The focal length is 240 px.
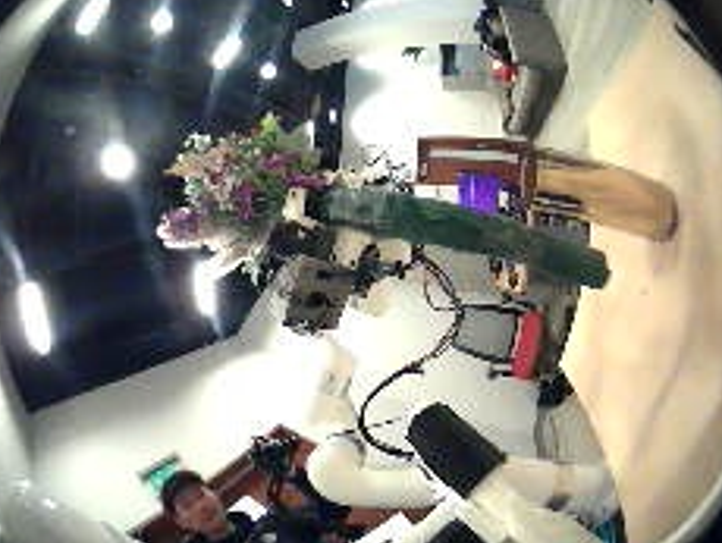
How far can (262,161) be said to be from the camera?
240 millimetres

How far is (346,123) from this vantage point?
4.11m

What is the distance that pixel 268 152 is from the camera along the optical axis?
244 mm

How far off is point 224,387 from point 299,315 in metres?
2.02

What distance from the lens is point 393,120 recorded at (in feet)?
12.58

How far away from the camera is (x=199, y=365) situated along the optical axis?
6.128 ft

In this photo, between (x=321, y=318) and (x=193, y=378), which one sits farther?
(x=193, y=378)

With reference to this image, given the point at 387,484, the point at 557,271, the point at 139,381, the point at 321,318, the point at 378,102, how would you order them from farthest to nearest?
the point at 378,102
the point at 139,381
the point at 387,484
the point at 321,318
the point at 557,271

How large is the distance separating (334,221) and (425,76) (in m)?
4.88

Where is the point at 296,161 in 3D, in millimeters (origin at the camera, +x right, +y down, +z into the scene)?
(-72, -127, 255)

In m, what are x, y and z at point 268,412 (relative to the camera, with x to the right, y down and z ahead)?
(-0.658, 1.011, 1.459)

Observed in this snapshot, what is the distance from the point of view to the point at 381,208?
0.20m

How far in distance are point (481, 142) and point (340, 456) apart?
14.654 feet

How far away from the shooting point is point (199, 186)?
26.9 centimetres

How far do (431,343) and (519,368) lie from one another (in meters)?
0.82

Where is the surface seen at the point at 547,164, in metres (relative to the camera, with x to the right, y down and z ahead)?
(0.271, -0.158, 0.276)

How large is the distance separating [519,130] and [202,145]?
13.007ft

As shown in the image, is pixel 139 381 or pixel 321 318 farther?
pixel 139 381

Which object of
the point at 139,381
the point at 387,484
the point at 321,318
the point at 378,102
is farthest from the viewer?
the point at 378,102

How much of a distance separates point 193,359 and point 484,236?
263.7 centimetres

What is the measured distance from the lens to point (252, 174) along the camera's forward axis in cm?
23.9

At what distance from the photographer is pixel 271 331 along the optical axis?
2453 millimetres

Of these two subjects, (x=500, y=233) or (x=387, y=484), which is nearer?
(x=500, y=233)
